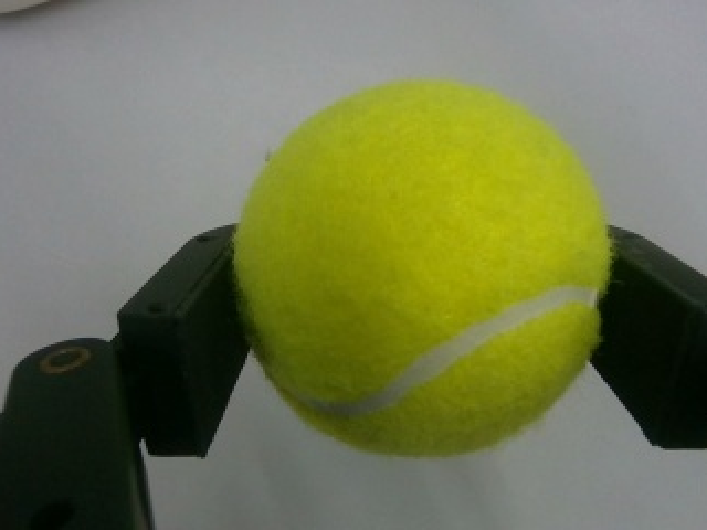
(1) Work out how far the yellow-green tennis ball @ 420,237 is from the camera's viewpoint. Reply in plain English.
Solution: The yellow-green tennis ball @ 420,237 is at a depth of 68 millimeters.
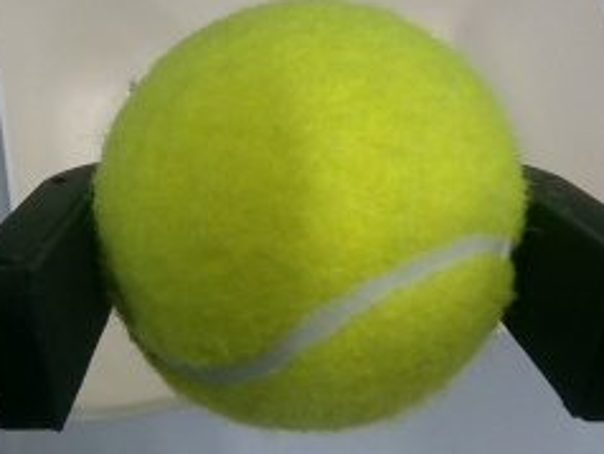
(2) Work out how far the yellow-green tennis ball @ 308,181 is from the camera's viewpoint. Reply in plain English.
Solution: The yellow-green tennis ball @ 308,181 is at a depth of 68 millimeters.
